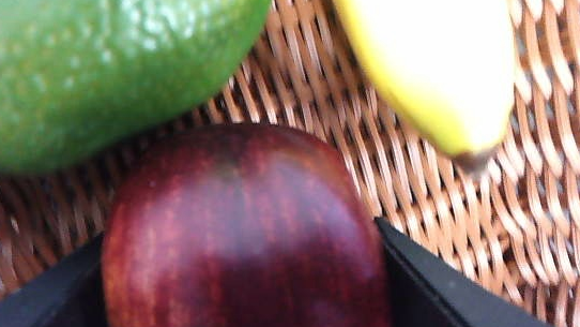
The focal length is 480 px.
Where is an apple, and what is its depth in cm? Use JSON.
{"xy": [243, 261], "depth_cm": 8.3}
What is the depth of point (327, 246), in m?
0.09
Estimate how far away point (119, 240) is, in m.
0.09
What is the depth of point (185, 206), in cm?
8.8
